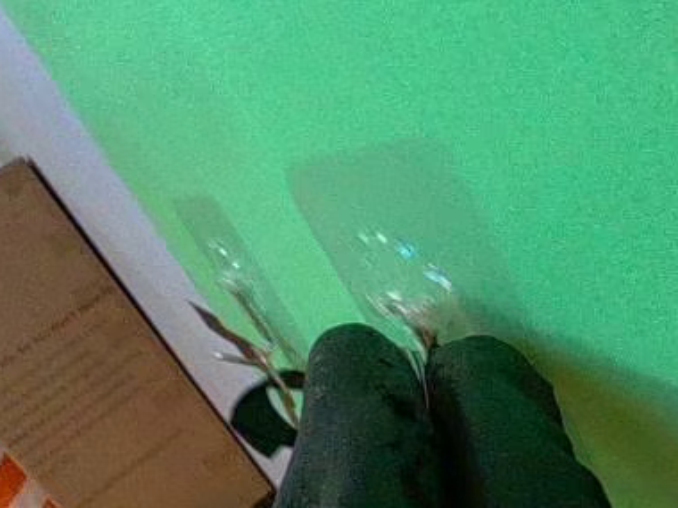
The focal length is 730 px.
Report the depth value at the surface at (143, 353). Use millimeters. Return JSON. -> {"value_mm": 655}
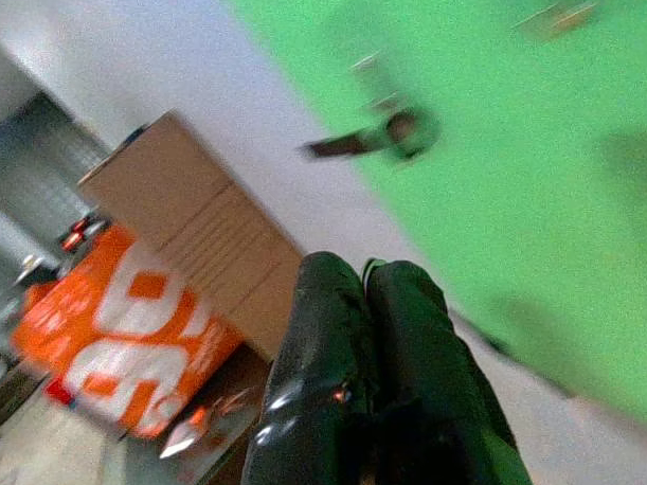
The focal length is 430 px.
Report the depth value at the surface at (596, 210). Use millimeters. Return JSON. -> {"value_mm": 172}
